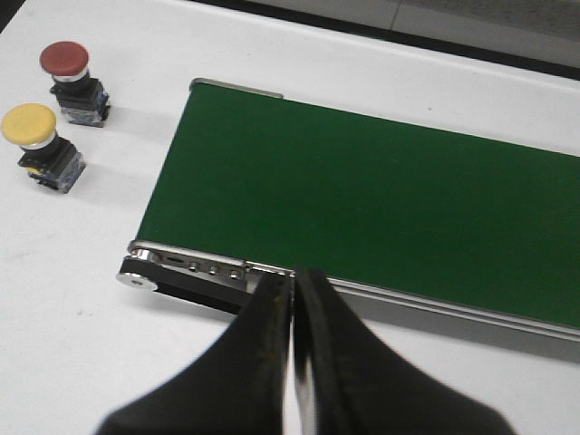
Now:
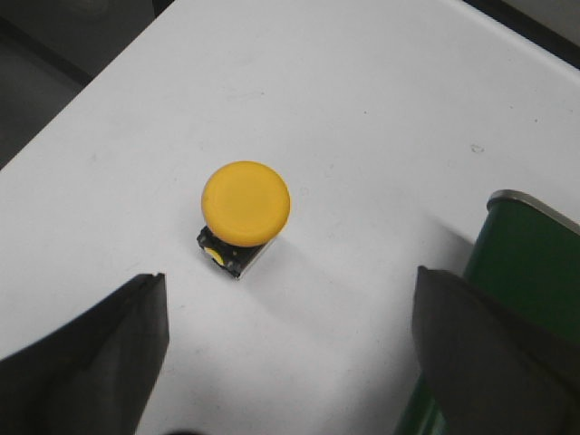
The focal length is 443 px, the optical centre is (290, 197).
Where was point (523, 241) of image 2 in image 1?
[204, 99]
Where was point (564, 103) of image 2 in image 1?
[269, 35]
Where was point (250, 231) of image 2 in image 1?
[32, 135]
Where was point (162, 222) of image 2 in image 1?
[7, 177]
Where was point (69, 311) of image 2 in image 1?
out of view
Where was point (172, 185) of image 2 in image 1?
[9, 155]
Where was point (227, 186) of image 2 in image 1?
[14, 118]
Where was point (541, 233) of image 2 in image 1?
[214, 92]
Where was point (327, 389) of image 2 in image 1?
hidden
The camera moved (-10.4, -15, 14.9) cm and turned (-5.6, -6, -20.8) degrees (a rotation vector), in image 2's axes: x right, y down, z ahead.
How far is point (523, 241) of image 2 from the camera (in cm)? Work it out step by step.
Match in image 1: (204, 99)
Lens distortion: small
Without the rotation = (204, 99) rotated by (5.6, 6, 20.8) degrees = (297, 38)
Shift in x = 297 − 523 = -226 px
Pixels from centre = 297 − 290 = 7 px
Depth = (focal length × move right − pixels from centre × move ahead) / shift = (443 × (-10.4) − 7 × 14.9) / (-226) = (-4607.2 − 104.3) / (-226) = -4711.5 / (-226) = 20.8 cm
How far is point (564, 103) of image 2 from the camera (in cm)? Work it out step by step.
Match in image 1: (269, 35)
Lens distortion: small
Without the rotation = (269, 35) rotated by (5.6, 6, 20.8) degrees = (384, -5)
Shift in x = 384 − 564 = -180 px
Pixels from centre = 384 − 290 = 94 px
Depth = (focal length × move right − pixels from centre × move ahead) / shift = (443 × (-10.4) − 94 × 14.9) / (-180) = (-4607.2 − 1400.6) / (-180) = -6007.8 / (-180) = 33.4 cm
